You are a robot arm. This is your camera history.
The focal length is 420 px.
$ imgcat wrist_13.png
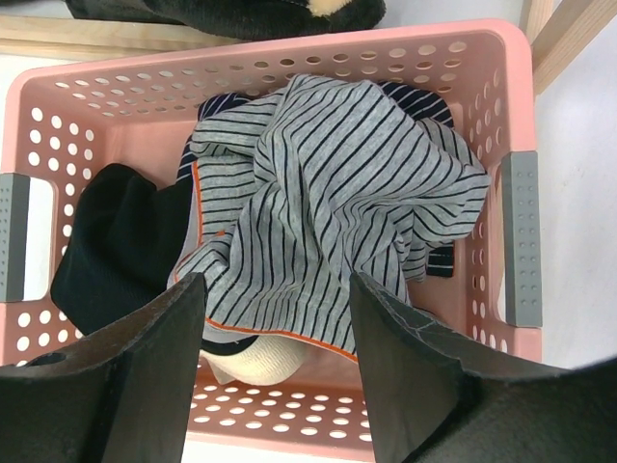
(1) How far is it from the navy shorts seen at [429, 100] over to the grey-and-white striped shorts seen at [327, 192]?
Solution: around 4.4 in
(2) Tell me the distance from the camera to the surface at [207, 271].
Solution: around 6.8 in
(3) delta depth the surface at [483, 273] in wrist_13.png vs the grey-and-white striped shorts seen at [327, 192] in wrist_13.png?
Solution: around 2.2 in
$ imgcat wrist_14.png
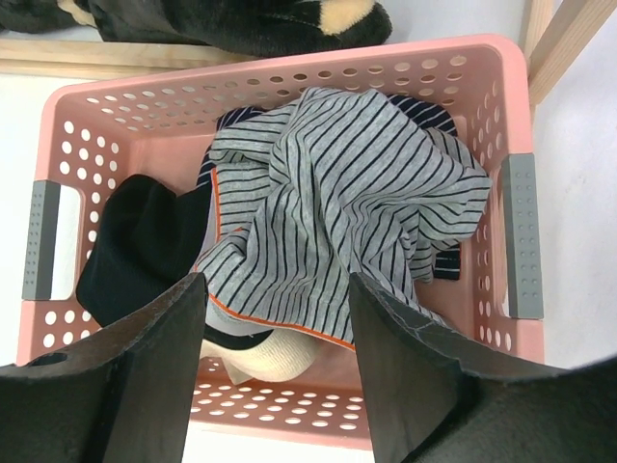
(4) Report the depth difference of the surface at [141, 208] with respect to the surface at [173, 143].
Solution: around -2.6 in
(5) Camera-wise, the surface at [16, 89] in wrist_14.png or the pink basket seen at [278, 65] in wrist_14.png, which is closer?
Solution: the pink basket seen at [278, 65] in wrist_14.png
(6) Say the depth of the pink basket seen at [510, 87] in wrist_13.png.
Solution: around 7.8 in
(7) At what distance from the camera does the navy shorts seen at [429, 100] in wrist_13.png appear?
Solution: around 9.7 in
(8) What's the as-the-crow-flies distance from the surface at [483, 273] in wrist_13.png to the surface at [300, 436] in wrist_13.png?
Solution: around 5.1 in
